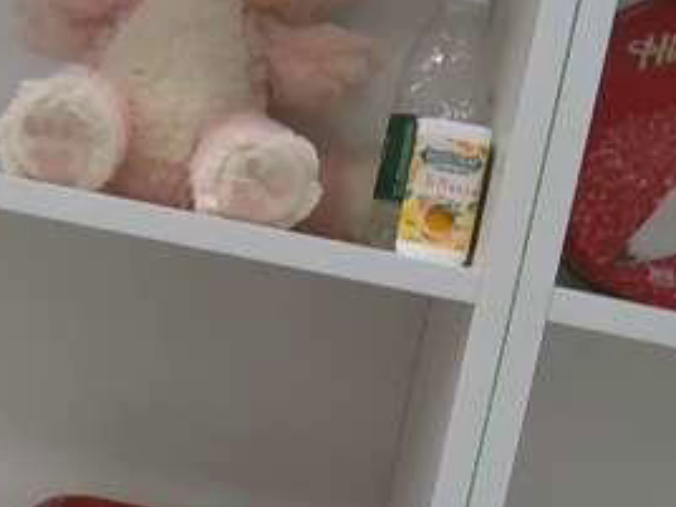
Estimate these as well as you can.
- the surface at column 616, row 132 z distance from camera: 68.5 cm
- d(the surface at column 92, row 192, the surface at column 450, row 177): 20.5 cm
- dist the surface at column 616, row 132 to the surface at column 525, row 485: 27.6 cm
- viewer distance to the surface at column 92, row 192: 56.8 cm
